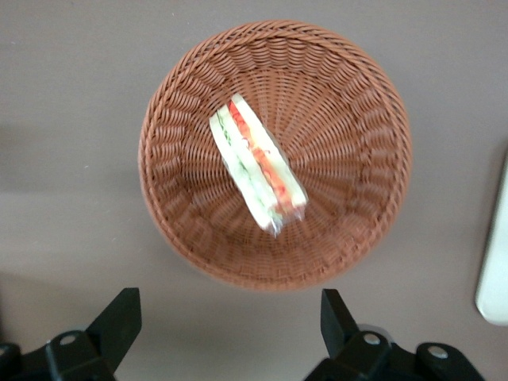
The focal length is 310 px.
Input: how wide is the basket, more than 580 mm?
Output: No.
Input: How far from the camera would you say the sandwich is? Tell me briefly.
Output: Estimated at 293 mm.
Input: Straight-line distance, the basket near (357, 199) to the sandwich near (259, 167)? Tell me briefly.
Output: Looks like 149 mm.
